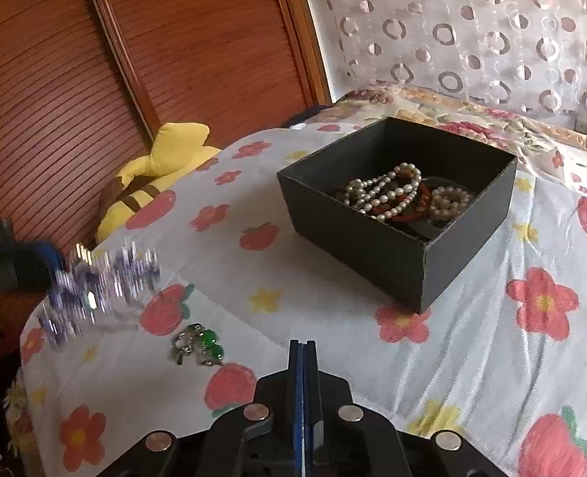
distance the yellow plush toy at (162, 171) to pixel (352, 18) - 181.5 cm.
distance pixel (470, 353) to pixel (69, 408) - 28.9 cm.
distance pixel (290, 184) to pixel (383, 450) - 17.6 cm.
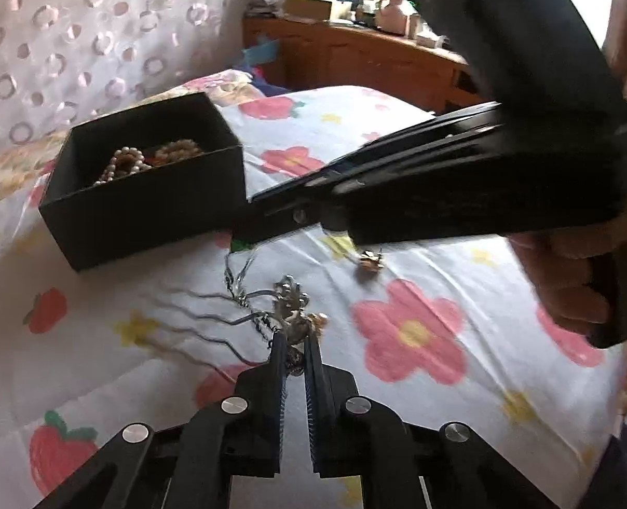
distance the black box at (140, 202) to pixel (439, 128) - 15.8 cm.
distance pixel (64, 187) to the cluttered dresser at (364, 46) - 154.2 cm.
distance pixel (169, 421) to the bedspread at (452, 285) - 17.6 cm.
